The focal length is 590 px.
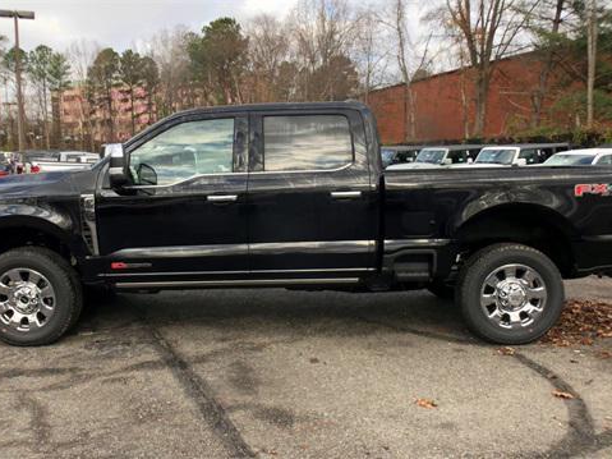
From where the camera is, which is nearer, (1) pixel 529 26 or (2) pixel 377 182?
(2) pixel 377 182

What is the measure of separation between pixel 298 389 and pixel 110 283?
193cm

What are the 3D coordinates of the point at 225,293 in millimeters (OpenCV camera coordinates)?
(-935, 741, 6843)

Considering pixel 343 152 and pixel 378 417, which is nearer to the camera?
pixel 378 417

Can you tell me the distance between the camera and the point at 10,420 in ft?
12.1

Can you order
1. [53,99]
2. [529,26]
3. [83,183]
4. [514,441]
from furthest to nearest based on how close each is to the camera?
[53,99] > [529,26] > [83,183] > [514,441]

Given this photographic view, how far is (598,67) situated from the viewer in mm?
32582

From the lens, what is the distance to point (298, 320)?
19.0ft

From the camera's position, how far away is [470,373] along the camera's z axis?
441 cm

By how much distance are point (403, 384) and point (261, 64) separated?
149ft

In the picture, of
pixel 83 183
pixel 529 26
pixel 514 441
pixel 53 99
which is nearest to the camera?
pixel 514 441

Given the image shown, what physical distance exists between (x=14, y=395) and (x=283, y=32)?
45.7 metres

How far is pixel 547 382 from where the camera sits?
425 cm

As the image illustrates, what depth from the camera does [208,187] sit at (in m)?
4.88

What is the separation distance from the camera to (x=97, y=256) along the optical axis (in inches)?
194

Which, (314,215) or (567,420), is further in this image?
(314,215)

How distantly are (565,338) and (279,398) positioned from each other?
8.93 ft

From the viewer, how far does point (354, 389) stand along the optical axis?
4.14m

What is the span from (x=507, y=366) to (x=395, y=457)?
1.70 m

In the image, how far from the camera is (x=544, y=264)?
4.95 meters

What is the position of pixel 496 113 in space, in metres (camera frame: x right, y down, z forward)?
(14.21, -8.68, 44.43)

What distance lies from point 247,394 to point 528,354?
7.64 ft

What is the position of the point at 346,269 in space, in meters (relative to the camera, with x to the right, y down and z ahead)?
(0.34, 0.33, 5.00)
